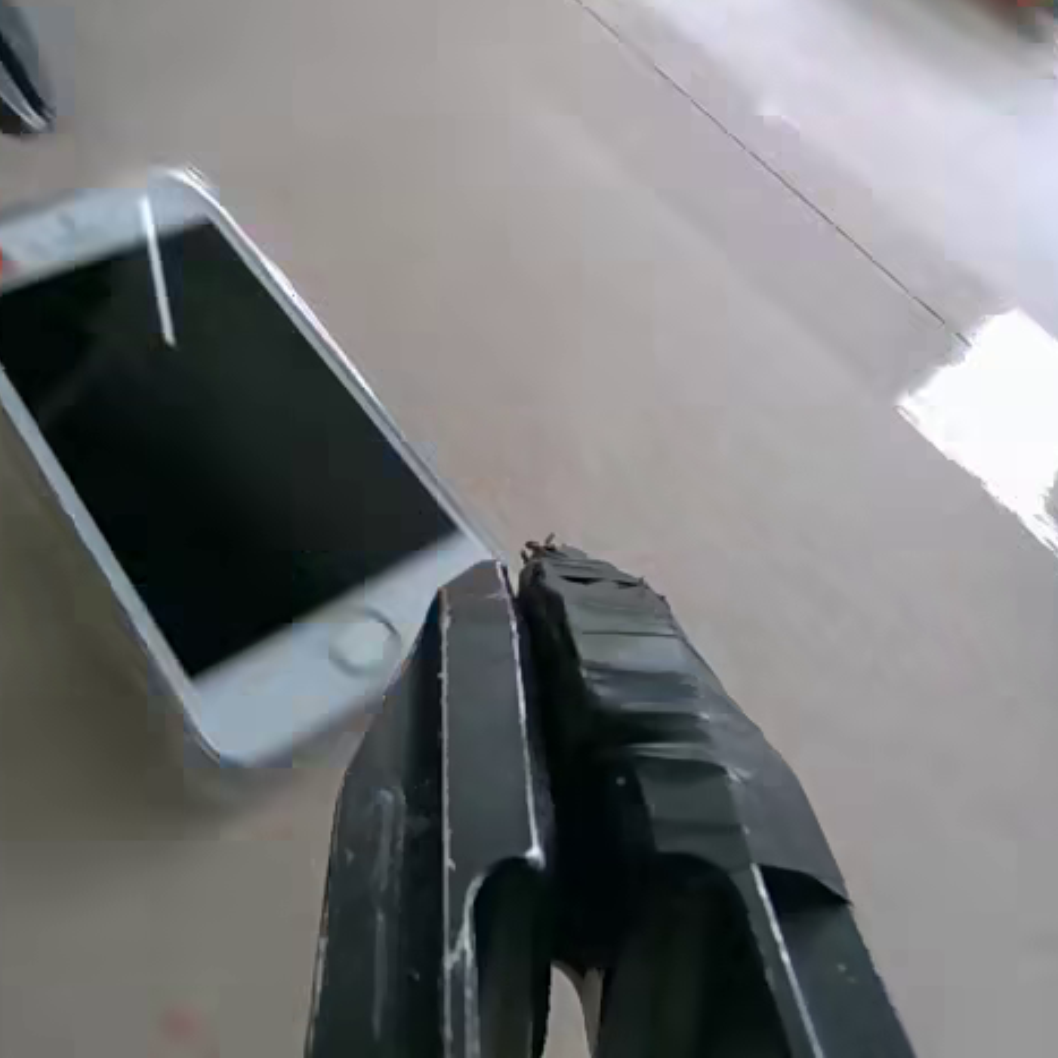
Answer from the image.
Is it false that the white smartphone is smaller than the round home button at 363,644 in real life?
Yes.
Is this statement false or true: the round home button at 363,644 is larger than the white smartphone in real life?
False.
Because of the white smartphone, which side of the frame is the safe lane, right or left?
Right.
